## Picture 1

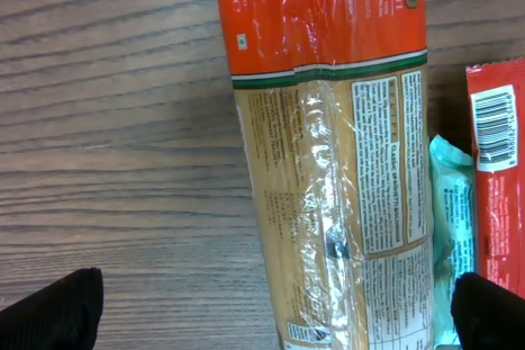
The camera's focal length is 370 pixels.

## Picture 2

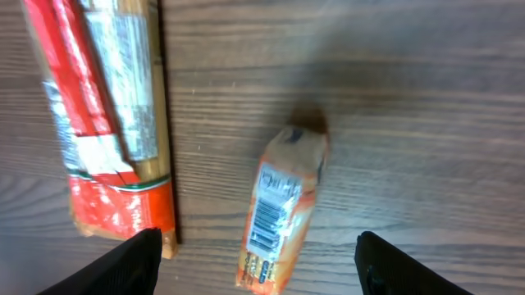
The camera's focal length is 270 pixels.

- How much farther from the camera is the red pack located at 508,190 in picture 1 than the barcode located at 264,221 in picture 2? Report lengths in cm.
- 3.0 cm
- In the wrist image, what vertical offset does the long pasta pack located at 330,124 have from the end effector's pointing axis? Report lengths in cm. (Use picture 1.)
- 2.4 cm up
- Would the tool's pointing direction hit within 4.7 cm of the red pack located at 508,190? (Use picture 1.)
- no
